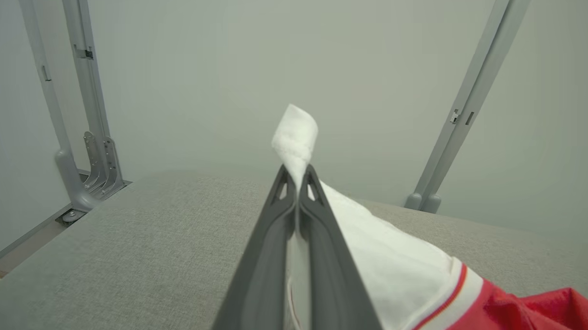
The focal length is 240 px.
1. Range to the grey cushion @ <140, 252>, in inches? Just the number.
9.7
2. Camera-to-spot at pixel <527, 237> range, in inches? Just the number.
14.7
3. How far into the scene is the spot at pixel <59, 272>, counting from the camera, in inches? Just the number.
8.5
